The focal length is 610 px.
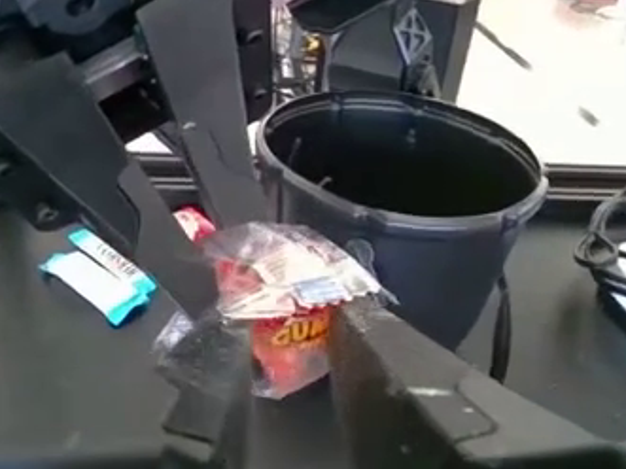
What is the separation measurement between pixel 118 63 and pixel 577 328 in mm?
423

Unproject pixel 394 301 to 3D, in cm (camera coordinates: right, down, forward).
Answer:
(4.3, 3.6, 34.5)

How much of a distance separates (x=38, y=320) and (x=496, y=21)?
4397 millimetres

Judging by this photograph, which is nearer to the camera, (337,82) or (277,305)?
(277,305)

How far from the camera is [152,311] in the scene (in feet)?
1.428

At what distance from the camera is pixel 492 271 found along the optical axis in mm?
376

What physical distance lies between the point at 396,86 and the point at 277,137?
14.4cm

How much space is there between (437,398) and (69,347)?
1.233 ft

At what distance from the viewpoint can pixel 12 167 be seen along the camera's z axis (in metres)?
0.124

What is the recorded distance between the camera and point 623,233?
0.515 metres

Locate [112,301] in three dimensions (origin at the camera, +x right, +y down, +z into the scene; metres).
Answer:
(-0.144, 0.048, 0.427)

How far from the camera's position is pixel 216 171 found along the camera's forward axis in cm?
12.9

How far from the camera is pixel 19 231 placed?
1.620 feet

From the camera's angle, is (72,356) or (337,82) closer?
(72,356)

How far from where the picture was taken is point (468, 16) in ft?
8.236

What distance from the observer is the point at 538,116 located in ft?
9.685

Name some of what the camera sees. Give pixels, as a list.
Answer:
- red-and-clear sweet (286, 312)

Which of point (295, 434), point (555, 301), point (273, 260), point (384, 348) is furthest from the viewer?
point (555, 301)
